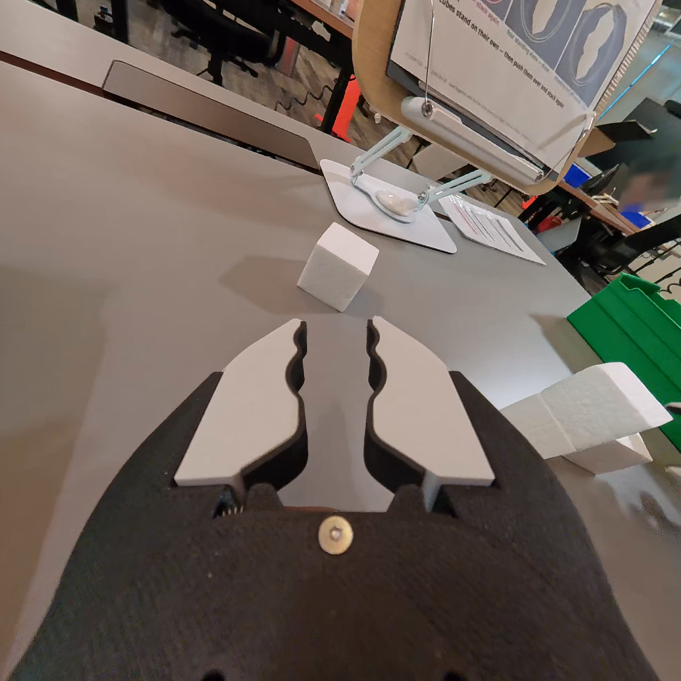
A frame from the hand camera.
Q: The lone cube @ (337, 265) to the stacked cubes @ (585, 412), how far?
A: About 21.9 cm
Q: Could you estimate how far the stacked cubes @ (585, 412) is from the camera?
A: About 21.3 cm
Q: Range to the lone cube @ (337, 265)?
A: About 23.4 cm
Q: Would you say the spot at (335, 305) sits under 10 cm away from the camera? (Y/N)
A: N
